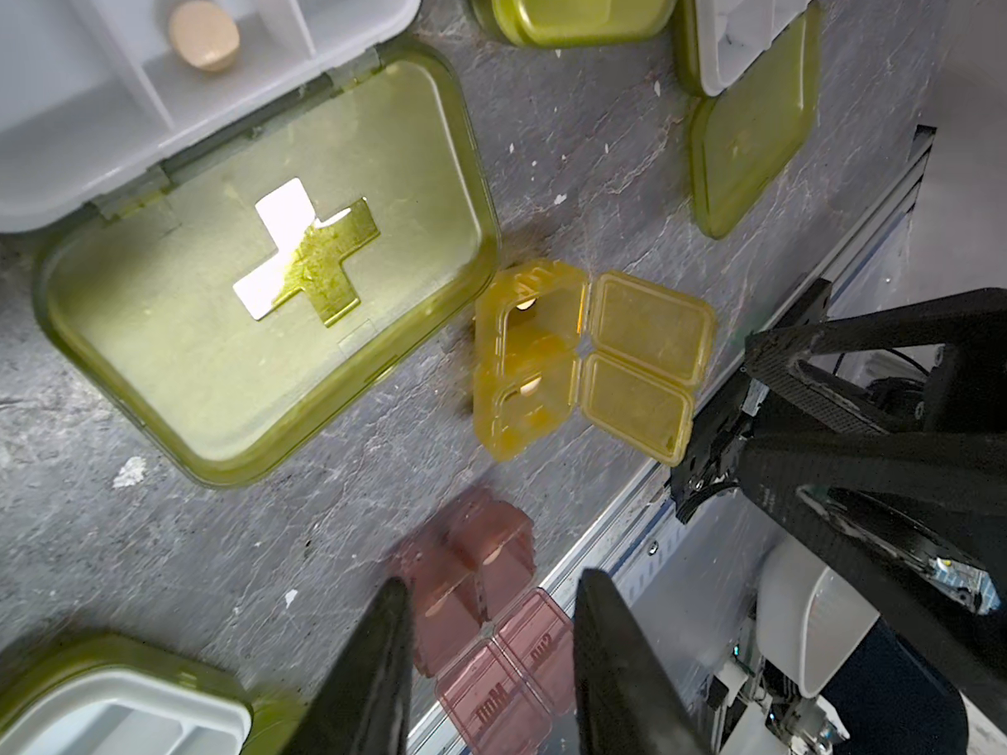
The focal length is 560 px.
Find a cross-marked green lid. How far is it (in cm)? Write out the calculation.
Location: (245, 295)
Edge pixels: (112, 399), (463, 102)
Size in the image = sqrt((463 - 112)^2 + (399 - 102)^2) = 460 px
Real size: about 10.0 cm
Depth = focal length * real size / size in the image = 560 * 10.0 / 460 = 12.2 cm
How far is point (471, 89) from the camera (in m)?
0.154
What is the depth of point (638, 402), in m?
0.188
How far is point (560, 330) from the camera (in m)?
0.189
